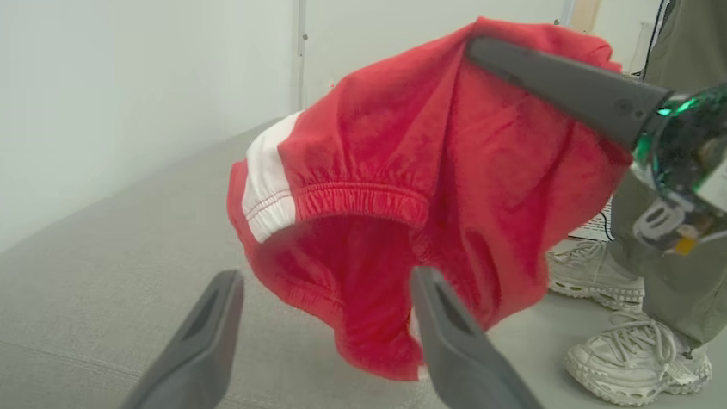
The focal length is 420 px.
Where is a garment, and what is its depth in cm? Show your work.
Location: (431, 170)
Edge pixels: (371, 66), (525, 306)
Size in pixels = √((525 − 371)² + (306 − 66)²) = 285 px
True size ≈ 13.6 cm
Depth = focal length × true size ÷ size in pixels = 420 × 13.6 ÷ 285 = 20.0 cm
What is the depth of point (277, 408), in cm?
32.9
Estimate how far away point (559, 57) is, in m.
0.17
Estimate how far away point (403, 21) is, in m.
1.55
